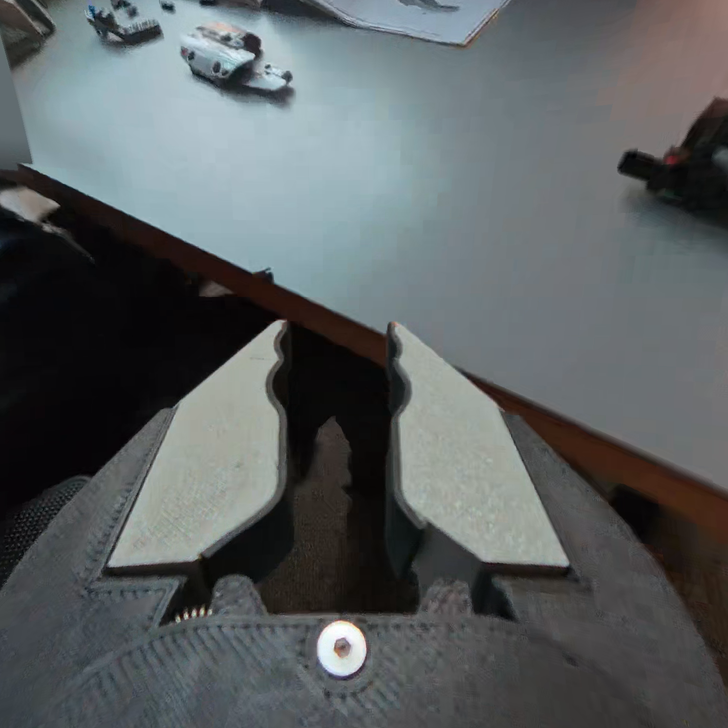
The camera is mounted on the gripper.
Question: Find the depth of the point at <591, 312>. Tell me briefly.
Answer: 18.7 cm or so.

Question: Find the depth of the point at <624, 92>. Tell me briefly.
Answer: 25.8 cm or so.

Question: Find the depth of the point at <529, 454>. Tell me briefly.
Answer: 8.5 cm or so.

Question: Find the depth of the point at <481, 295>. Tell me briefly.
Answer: 19.5 cm or so.

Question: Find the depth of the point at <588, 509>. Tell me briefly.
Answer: 7.5 cm or so.

